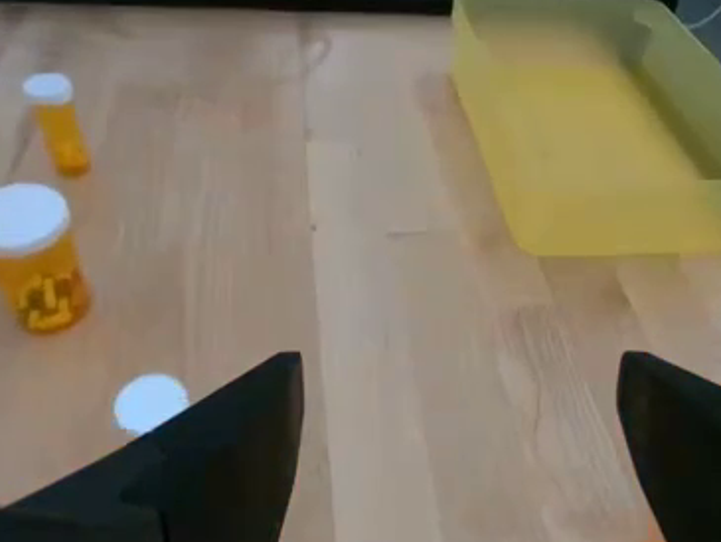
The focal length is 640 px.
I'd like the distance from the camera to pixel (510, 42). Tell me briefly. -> About 54.0 cm.
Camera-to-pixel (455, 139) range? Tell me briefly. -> 48.0 cm or so.
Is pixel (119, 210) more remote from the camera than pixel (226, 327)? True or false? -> True.
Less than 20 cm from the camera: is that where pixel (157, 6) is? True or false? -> False.
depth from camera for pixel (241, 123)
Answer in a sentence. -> It's about 47.7 cm away.
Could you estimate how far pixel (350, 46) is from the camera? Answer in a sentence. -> It's roughly 56.8 cm from the lens.
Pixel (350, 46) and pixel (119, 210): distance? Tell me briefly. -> Best guess: 26.9 cm.
